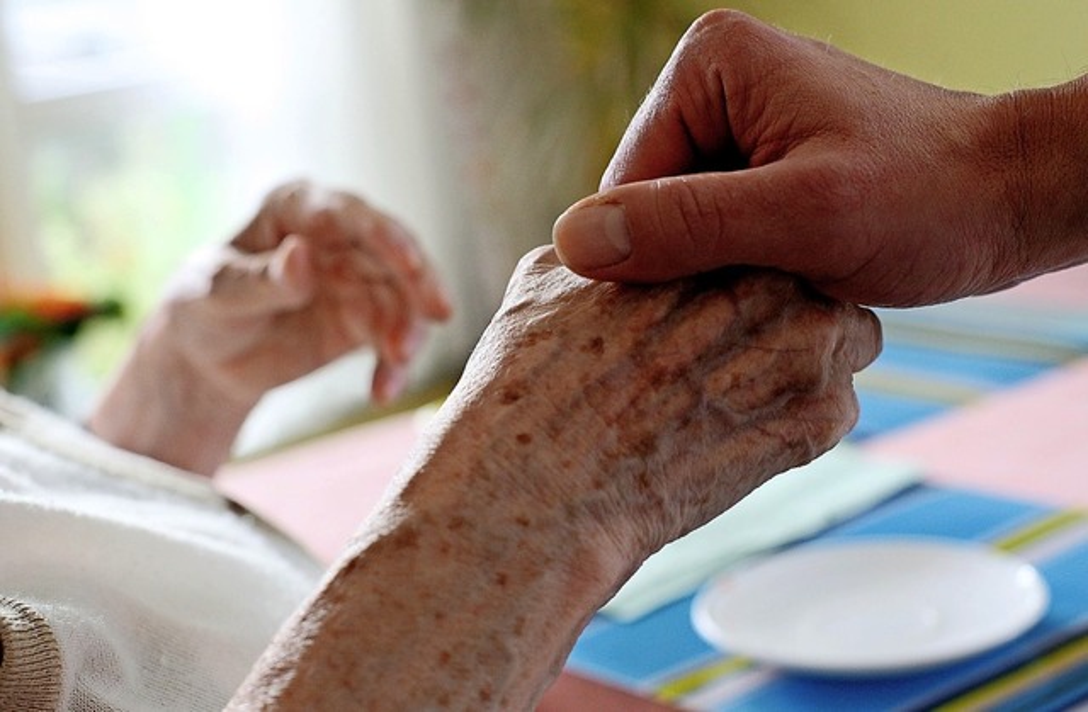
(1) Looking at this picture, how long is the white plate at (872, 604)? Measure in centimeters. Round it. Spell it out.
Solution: Fifteen centimetres
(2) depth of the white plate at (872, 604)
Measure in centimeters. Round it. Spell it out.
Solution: One hundred two centimetres
